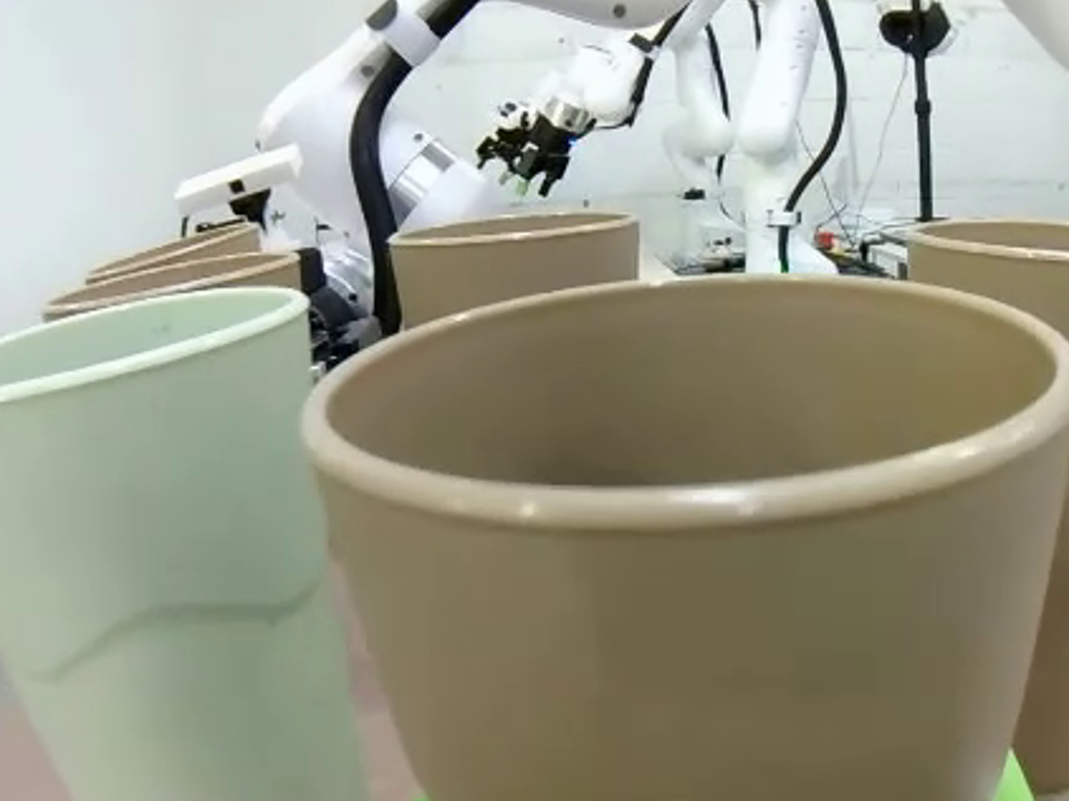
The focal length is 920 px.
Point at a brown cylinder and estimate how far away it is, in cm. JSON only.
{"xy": [476, 264], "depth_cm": 27.3}
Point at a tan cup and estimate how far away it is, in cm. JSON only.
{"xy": [696, 574], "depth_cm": 6.0}
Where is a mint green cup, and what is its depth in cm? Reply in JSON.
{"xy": [112, 456], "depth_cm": 12.9}
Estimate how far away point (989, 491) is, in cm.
6.4
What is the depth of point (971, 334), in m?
0.10
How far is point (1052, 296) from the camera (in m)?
0.19
